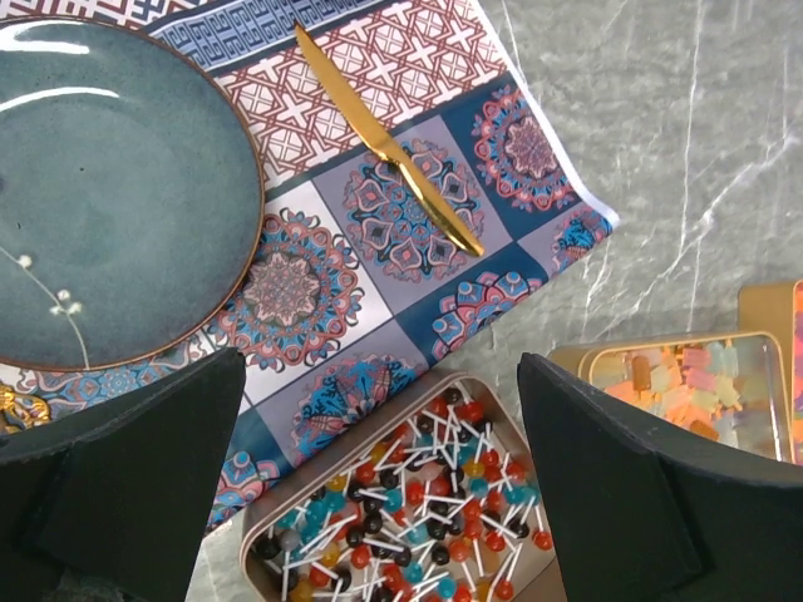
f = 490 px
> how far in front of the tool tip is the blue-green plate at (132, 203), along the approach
About 0.164m
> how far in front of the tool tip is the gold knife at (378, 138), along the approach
About 0.244m
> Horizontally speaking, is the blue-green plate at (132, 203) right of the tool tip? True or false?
False
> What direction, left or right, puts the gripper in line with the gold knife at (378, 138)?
Left
